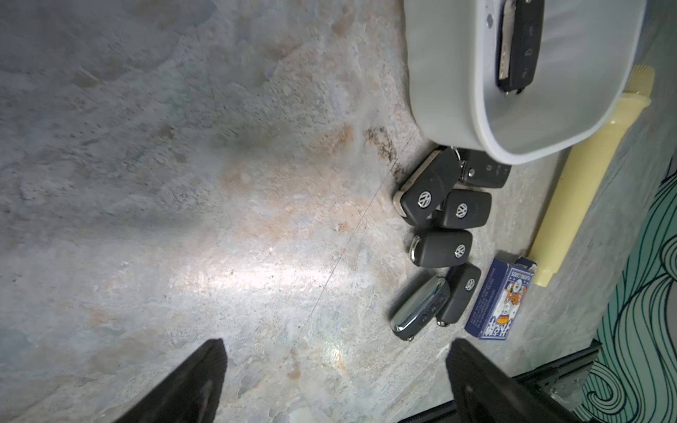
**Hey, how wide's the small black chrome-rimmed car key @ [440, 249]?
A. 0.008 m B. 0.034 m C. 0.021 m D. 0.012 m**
B.

